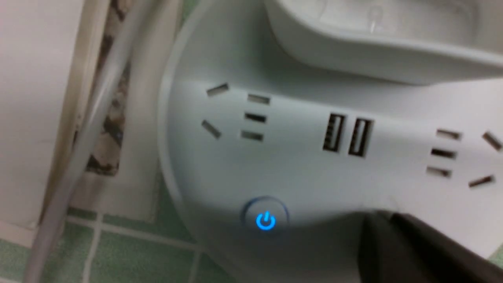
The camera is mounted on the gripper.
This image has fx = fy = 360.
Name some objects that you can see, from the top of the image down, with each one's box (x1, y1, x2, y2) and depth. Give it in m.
- white cable: [23, 0, 157, 283], 0.125 m
- white power strip: [158, 0, 503, 283], 0.123 m

